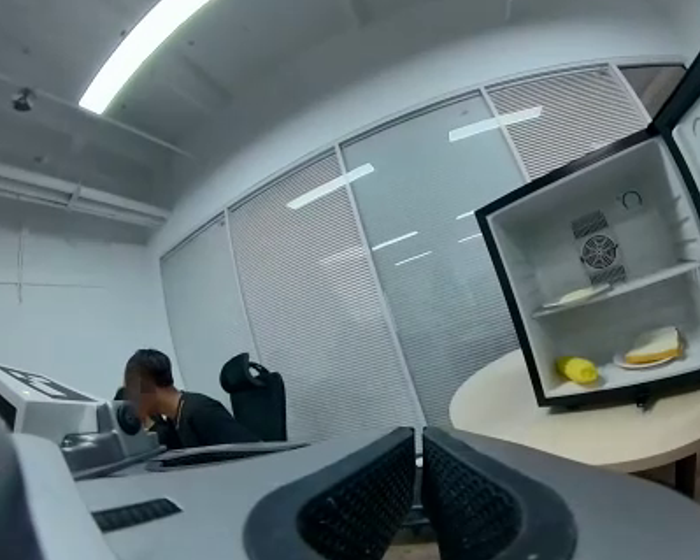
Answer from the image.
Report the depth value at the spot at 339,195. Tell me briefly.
It's roughly 1.85 m from the lens.
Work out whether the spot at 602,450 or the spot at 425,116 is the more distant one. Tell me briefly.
The spot at 425,116 is farther.
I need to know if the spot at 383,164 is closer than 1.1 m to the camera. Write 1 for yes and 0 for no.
0
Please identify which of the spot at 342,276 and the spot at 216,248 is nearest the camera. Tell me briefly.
The nearer one is the spot at 342,276.
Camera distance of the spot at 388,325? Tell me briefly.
I'd estimate 1.61 m.
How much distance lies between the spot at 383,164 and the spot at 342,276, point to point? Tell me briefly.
About 0.81 m, straight-line.
